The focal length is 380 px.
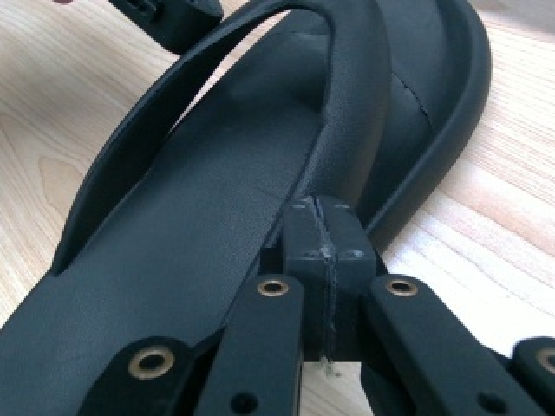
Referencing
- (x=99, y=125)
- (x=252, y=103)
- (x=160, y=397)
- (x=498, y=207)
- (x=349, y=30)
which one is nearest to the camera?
(x=160, y=397)

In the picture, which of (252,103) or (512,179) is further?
(252,103)

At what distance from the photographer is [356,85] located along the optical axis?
0.108 metres

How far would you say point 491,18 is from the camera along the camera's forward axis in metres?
0.194

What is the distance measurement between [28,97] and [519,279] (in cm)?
28.8

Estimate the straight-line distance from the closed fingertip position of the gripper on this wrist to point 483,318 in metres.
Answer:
0.075

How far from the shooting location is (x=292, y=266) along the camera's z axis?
0.075m

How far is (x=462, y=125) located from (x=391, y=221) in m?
0.054

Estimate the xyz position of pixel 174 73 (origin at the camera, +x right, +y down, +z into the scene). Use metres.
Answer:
(-0.039, -0.051, 0.143)

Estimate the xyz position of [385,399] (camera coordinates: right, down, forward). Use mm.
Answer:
(19, 33, 65)

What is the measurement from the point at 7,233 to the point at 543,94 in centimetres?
27.2

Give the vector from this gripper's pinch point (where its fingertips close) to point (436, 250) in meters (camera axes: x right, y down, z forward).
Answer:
(0.052, 0.010, 0.036)

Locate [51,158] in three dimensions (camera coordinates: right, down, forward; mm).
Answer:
(-129, -28, 215)

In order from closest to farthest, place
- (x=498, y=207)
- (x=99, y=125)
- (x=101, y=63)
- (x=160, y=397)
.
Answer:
1. (x=160, y=397)
2. (x=498, y=207)
3. (x=99, y=125)
4. (x=101, y=63)

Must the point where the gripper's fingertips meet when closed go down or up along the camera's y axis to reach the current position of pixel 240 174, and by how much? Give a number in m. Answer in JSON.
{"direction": "up", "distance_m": 0.021}

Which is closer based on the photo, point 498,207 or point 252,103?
point 498,207

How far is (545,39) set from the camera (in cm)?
18.2

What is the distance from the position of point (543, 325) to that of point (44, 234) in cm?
22.2

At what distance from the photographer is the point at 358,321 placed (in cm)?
7.9

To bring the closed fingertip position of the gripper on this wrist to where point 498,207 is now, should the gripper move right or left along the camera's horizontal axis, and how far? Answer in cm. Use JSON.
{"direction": "right", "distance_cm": 7.9}

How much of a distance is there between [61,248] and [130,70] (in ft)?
0.408

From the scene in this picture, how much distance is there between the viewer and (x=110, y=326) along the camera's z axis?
0.142 m

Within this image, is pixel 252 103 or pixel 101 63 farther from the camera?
pixel 101 63

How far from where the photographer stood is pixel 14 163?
220 mm

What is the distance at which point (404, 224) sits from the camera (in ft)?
0.485

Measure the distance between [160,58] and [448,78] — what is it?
16.7cm

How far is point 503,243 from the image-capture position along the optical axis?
0.472 feet
